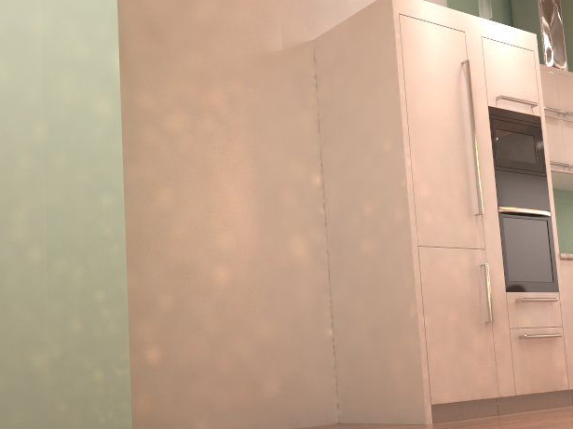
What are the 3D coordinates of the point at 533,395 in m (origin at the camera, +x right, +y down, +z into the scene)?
(1.38, 1.01, 4.48)

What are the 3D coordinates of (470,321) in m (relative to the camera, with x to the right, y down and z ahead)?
(0.98, 0.57, 4.29)

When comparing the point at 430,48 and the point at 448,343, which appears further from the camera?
the point at 430,48

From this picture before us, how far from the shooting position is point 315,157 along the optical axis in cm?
484

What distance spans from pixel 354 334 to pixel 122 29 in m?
2.01

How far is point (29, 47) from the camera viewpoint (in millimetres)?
2347

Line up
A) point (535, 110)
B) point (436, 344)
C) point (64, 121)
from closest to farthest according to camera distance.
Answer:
point (64, 121) < point (436, 344) < point (535, 110)

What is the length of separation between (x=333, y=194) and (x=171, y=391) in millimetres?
1467

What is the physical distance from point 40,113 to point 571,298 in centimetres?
352

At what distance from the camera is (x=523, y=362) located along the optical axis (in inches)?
176

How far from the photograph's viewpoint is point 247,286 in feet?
14.5

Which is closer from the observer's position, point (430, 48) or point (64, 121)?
point (64, 121)

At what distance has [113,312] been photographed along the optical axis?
2324mm

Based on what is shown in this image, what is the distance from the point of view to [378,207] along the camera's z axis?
4402 mm

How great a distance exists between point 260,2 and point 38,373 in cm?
317

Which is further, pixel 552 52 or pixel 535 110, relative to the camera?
pixel 552 52

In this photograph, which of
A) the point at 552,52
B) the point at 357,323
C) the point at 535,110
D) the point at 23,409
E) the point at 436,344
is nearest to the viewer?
the point at 23,409

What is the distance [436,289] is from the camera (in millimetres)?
4196

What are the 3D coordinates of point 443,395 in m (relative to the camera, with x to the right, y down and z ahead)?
(0.80, 0.92, 4.08)

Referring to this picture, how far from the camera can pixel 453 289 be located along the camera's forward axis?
14.0 ft

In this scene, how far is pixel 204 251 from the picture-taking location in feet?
14.2

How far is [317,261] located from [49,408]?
8.75 feet

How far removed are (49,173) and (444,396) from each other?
8.25 ft
